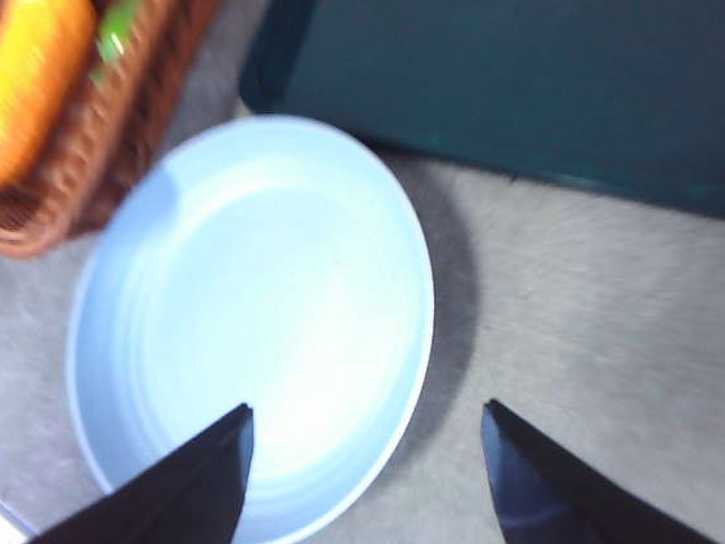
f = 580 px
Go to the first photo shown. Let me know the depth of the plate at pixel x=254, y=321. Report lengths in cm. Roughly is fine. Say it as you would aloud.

Twenty-nine centimetres

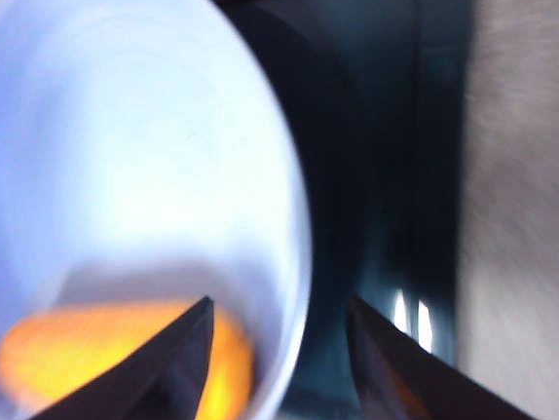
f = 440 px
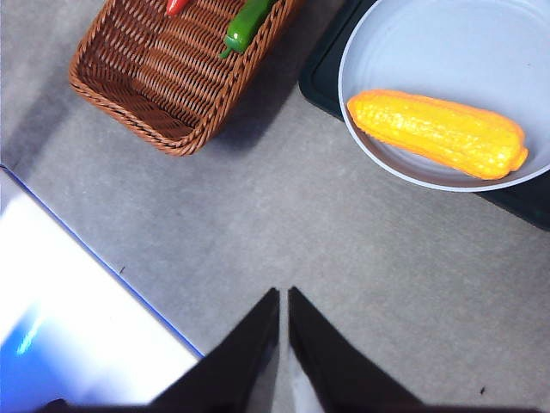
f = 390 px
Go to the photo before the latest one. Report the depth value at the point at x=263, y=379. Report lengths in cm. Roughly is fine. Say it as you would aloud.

Fifteen centimetres

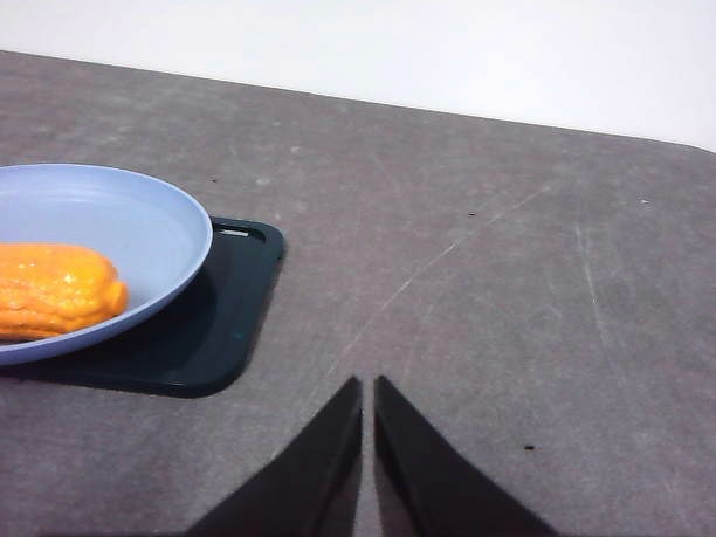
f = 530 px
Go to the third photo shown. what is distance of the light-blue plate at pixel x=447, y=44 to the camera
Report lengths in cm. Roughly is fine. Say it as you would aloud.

Thirty-four centimetres

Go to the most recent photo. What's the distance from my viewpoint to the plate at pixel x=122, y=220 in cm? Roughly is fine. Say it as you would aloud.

Thirty-seven centimetres

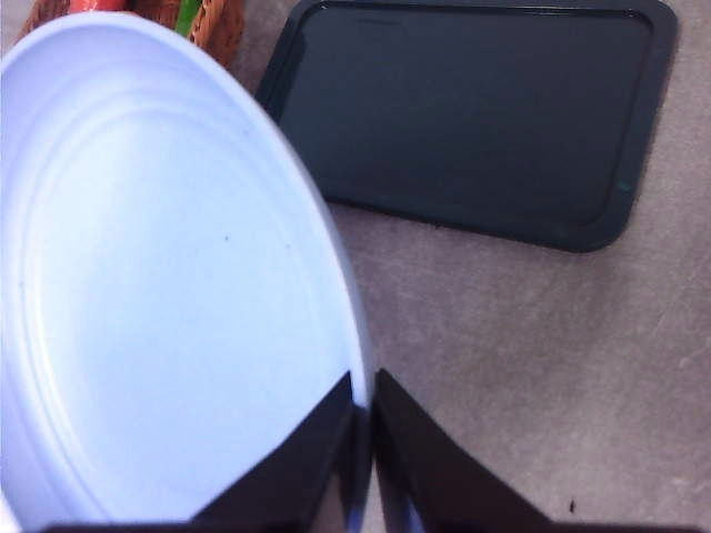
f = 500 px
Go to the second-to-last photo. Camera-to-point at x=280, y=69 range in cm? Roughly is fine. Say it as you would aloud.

Sixty-six centimetres

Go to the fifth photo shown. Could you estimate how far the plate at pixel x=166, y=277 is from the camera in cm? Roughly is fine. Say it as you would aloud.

Seventeen centimetres

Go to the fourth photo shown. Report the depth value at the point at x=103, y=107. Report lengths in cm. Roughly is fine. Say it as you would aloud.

Fifty-six centimetres

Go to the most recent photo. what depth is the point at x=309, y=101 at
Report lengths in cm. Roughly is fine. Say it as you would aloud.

Thirty-seven centimetres

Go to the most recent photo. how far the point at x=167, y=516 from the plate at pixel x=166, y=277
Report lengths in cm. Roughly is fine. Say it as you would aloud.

Eight centimetres

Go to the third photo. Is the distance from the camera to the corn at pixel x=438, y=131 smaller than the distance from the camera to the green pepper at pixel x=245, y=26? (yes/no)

Yes

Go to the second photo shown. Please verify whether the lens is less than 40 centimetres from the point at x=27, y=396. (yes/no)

Yes

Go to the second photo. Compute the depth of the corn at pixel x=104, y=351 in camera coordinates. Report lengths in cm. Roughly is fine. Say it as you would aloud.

Fifteen centimetres

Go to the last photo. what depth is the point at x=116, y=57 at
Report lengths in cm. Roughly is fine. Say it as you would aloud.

Fifteen centimetres

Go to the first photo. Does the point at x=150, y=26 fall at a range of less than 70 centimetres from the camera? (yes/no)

Yes

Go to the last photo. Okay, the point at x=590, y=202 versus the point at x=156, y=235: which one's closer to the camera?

The point at x=156, y=235

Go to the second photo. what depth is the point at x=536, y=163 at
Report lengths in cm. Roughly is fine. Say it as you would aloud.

Twelve centimetres

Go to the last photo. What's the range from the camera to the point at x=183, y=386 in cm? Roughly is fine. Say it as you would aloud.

Seventeen centimetres

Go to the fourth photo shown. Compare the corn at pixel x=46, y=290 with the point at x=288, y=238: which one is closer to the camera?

The corn at pixel x=46, y=290

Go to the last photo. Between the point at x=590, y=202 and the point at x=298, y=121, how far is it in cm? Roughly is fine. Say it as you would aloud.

Twenty-one centimetres

